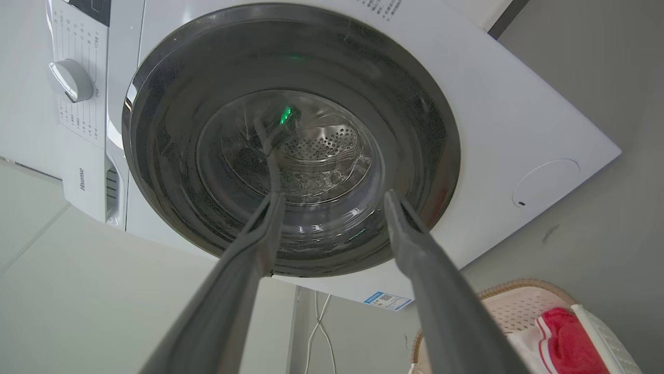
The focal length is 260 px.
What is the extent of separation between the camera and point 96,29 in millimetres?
308

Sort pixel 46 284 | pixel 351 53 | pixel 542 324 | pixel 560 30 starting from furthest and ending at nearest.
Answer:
pixel 46 284 → pixel 560 30 → pixel 542 324 → pixel 351 53

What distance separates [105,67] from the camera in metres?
0.332

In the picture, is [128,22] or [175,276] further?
[175,276]

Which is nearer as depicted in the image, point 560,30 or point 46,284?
point 560,30

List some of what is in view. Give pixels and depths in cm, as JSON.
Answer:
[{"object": "basket", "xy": [513, 306], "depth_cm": 40.3}]

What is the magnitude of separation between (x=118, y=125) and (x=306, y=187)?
0.315m

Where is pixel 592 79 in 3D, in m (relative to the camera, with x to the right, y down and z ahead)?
(0.541, -0.215, 0.499)

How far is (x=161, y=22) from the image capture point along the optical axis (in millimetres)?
291

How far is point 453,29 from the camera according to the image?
28.7 centimetres

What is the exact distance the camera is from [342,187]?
0.491 meters

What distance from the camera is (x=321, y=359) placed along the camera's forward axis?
107.0cm

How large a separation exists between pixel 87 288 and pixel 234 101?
4.106ft

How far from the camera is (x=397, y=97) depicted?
30.4 centimetres

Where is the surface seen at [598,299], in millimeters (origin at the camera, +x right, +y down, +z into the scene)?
(421, 181, 376)

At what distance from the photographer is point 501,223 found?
0.501 meters

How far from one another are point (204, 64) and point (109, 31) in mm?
148

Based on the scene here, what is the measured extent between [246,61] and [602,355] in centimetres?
51.6
